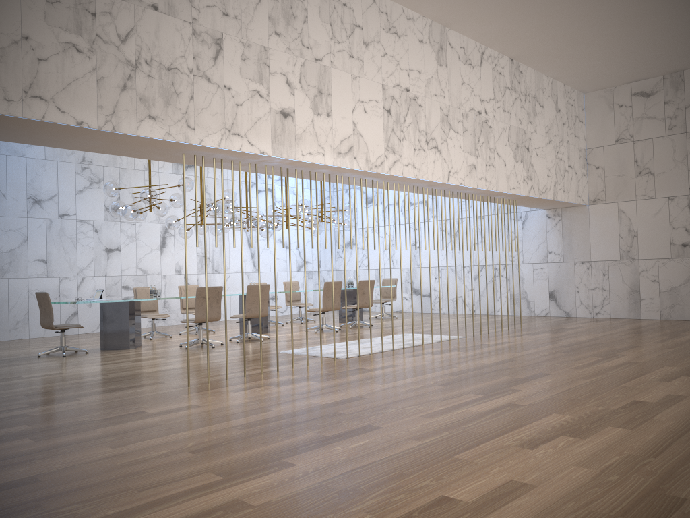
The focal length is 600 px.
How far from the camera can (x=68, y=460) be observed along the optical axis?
3.79 metres

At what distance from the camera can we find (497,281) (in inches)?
585

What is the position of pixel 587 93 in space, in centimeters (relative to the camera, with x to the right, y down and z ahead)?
(541, -368, 1330)

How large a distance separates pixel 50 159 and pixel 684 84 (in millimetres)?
13175

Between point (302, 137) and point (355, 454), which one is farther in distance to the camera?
point (302, 137)

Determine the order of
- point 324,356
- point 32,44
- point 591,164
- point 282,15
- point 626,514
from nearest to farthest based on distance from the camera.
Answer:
point 626,514
point 32,44
point 282,15
point 324,356
point 591,164

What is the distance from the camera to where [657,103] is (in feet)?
40.3

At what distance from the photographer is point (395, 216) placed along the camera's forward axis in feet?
28.9

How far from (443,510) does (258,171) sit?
226 inches

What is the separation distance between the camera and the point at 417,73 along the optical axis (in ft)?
29.2

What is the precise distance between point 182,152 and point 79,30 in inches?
61.9

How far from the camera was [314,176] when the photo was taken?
27.3 feet

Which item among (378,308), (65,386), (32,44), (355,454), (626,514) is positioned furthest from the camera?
(378,308)

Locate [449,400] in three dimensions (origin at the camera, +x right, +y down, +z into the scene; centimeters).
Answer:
(91, 123, 522)

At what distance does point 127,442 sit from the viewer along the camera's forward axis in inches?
164

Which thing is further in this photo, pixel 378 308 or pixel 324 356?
pixel 378 308

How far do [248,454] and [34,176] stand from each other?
35.8ft

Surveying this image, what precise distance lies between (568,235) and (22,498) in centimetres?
1261

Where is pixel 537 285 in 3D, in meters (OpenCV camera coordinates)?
(4.55, 0.63, 14.14)

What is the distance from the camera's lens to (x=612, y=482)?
3114 mm

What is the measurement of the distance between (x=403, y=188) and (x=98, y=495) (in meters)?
6.65

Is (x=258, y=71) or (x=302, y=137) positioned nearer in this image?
(x=258, y=71)

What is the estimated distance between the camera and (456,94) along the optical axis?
963cm
